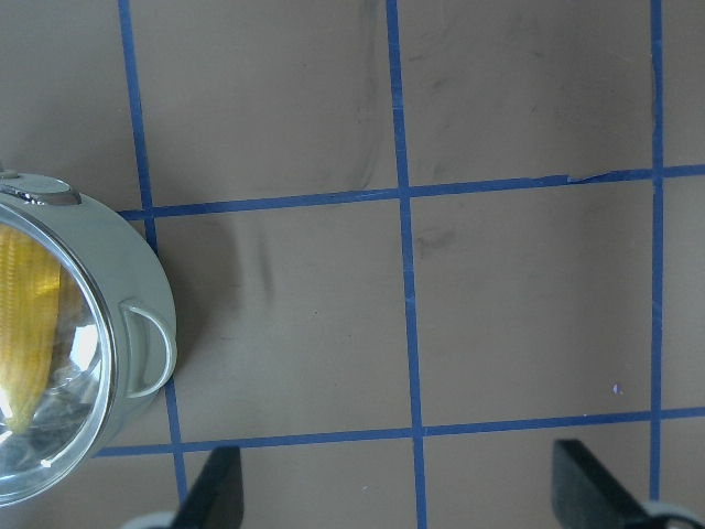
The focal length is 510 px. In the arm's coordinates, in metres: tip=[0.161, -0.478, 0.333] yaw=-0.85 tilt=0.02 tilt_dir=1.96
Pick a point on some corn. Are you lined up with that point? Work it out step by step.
Corn: at (30, 272)
Spot straight below the gripper: (376, 295)
Error right in the image ≈ -0.274 m
Error up in the image ≈ 0.035 m
Image right, in the arm's axes = (cos(yaw), sin(yaw)) = (cos(-0.85), sin(-0.85)) = (0.660, -0.751)
Image up, in the arm's axes = (-sin(yaw), cos(yaw)) = (0.751, 0.660)
Move = error right × image right + error up × image up = -0.274 × (0.660, -0.751) + 0.035 × (0.751, 0.660) = (-0.155, 0.229) m
Goal = tip + move = (0.161, -0.478) + (-0.155, 0.229) = (0.006, -0.249) m
Distance to move = √((-0.155)² + 0.229²) = 0.277 m
Lined up (within 0.02 m)? 0.277 ≥ 0.02, so no
